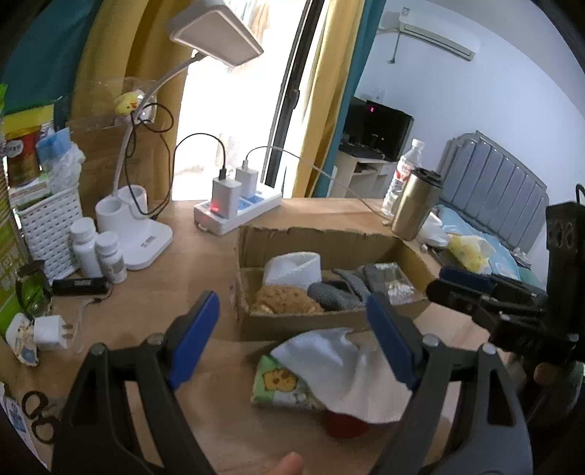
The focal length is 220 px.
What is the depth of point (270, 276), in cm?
25.8
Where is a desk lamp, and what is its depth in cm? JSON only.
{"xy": [146, 234], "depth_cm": 28.8}
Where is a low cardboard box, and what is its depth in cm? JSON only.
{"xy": [318, 241], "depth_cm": 30.7}
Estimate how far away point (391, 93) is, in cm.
169.8
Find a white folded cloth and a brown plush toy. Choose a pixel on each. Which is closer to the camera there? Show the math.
White folded cloth: pixel (293, 263), depth ~ 26.1 cm
Brown plush toy: pixel (283, 298), depth ~ 21.4 cm
Compare the depths: 21.4 < 26.1
Closer: brown plush toy
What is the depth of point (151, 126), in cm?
26.1
